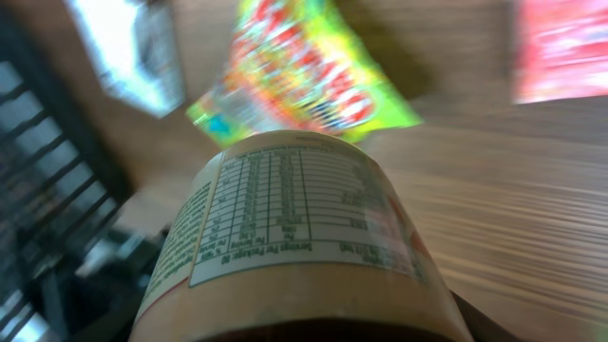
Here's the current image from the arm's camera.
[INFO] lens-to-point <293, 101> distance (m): 0.227
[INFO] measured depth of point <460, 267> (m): 0.304
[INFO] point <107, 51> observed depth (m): 0.287
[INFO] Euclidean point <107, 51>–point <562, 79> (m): 0.346
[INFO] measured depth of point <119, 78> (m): 0.310
